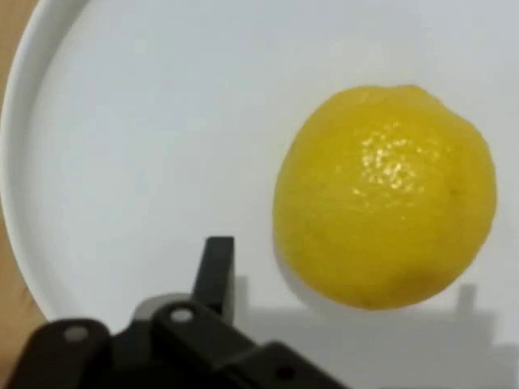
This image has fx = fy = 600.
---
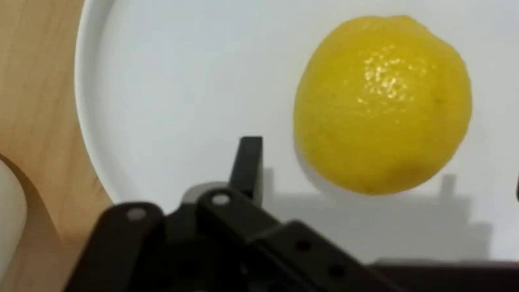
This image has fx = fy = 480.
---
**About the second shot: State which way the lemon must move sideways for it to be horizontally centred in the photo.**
left

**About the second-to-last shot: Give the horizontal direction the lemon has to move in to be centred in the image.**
left

